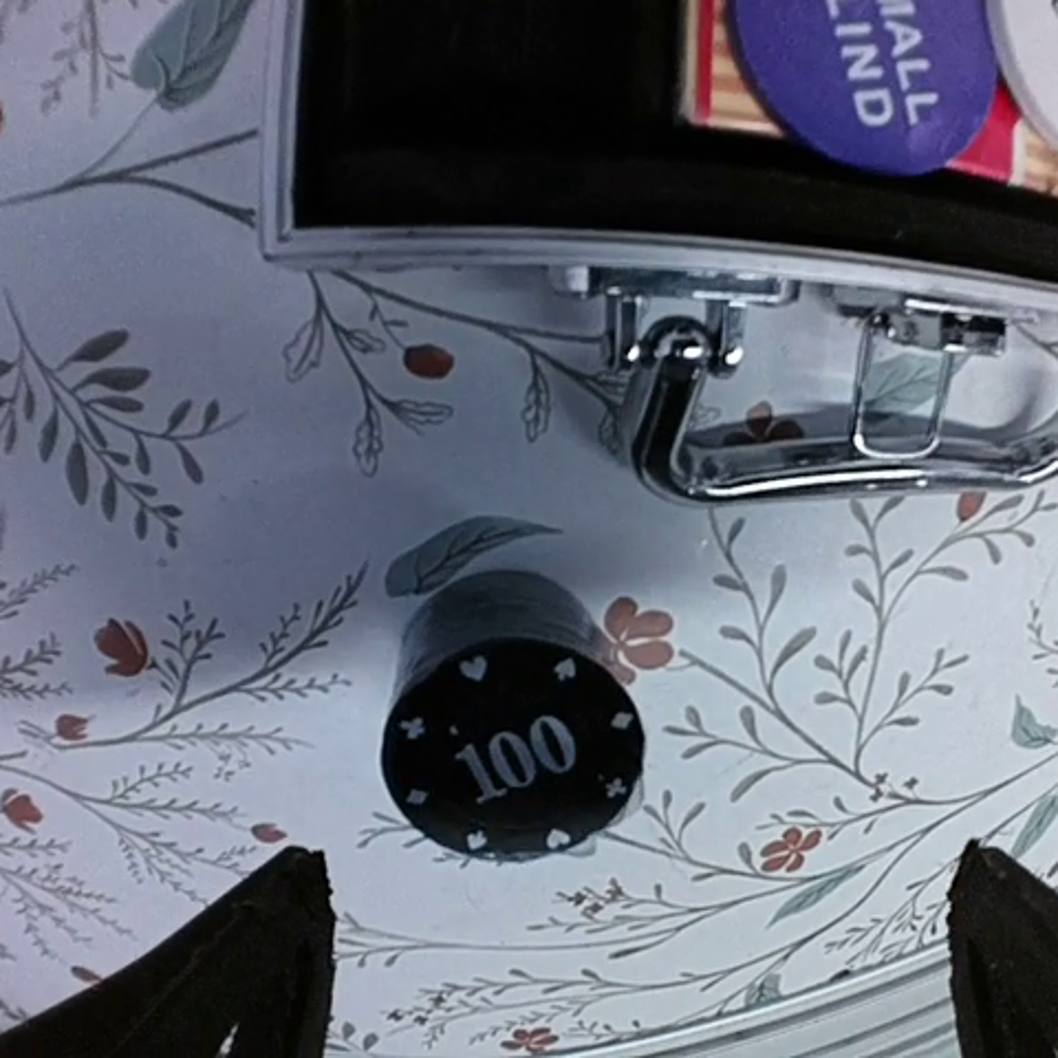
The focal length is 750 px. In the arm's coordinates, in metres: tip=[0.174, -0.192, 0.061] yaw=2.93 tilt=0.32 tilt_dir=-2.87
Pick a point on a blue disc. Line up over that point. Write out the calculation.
Blue disc: pixel (882, 82)
Spot straight below the gripper: (613, 831)
Error right in the image: about 0.044 m
Error up in the image: about 0.111 m
Image right, in the arm's axes = (cos(yaw), sin(yaw)) = (cos(2.93), sin(2.93)) = (-0.978, 0.210)
Image up, in the arm's axes = (-sin(yaw), cos(yaw)) = (-0.210, -0.978)
Move = error right * image right + error up * image up = 0.044 * (-0.978, 0.210) + 0.111 * (-0.210, -0.978) = (-0.066, -0.099) m
New position = tip + move = (0.174, -0.192) + (-0.066, -0.099) = (0.108, -0.291) m
Distance to move = sqrt((-0.066)^2 + (-0.099)^2) = 0.119 m
Lined up to begin with (within 0.02 m)? 0.119 >= 0.02, so no
